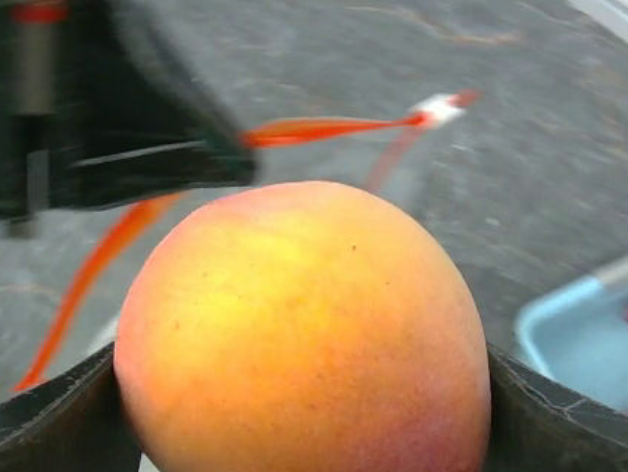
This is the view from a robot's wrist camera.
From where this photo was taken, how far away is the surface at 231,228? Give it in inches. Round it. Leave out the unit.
4
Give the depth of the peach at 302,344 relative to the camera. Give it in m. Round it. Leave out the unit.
0.09
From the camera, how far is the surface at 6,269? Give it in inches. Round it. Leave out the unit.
22
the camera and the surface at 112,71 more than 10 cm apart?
yep
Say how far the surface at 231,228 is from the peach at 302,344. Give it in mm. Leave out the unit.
28
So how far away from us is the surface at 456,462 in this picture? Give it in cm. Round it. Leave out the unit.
10
